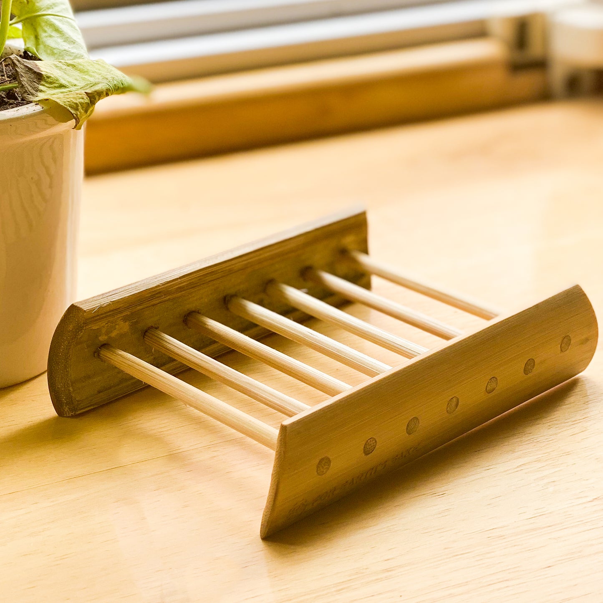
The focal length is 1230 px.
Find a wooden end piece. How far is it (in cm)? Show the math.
Pixel: (425, 403)
Edge pixels: (268, 495), (594, 314)
Apparent size = sqrt((594 - 268)^2 + (495 - 314)^2) = 373 px
Real size: about 9.0 cm
Distance from the camera = focal length * real size / apparent size = 1230 * 9.0 / 373 = 29.7 cm
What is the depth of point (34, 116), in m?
0.301
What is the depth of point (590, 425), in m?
0.317
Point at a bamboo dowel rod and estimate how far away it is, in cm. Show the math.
Pixel: (189, 396)
Edge pixels: (99, 349), (276, 440)
Apparent size = sqrt((276 - 99)^2 + (440 - 349)^2) = 199 px
Real size: about 4.9 cm
Distance from the camera = focal length * real size / apparent size = 1230 * 4.9 / 199 = 30.3 cm
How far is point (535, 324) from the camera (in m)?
0.313
